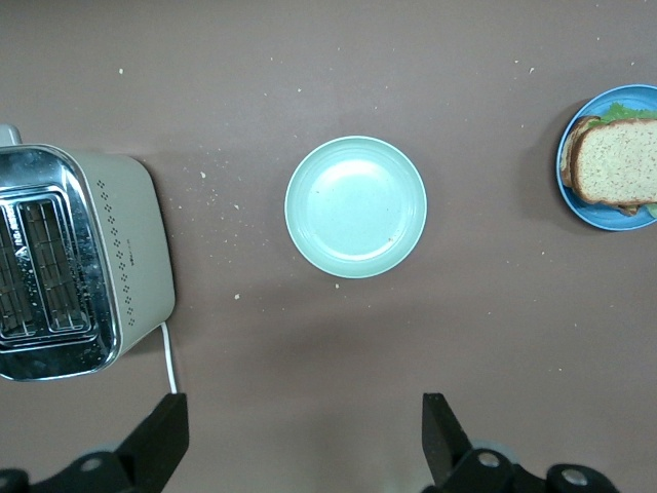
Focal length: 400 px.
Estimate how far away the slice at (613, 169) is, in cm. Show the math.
True size ≈ 10.8 cm
Edges: (613, 121), (613, 205)
Size in the image = 205 - 121 = 84 px
Distance = focal length * true size / size in the image = 400 * 10.8 / 84 = 51.4 cm
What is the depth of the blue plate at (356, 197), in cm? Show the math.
True size ≈ 19.8 cm
Edges: (285, 207), (426, 207)
Size in the image = 426 - 285 = 141 px
Distance = focal length * true size / size in the image = 400 * 19.8 / 141 = 56.2 cm
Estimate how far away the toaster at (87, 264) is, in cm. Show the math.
True size ≈ 23.9 cm
Edges: (87, 152), (87, 373)
Size in the image = 373 - 152 = 221 px
Distance = focal length * true size / size in the image = 400 * 23.9 / 221 = 43.3 cm
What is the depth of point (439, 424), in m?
0.12
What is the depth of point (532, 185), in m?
0.57
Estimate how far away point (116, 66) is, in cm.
54.3
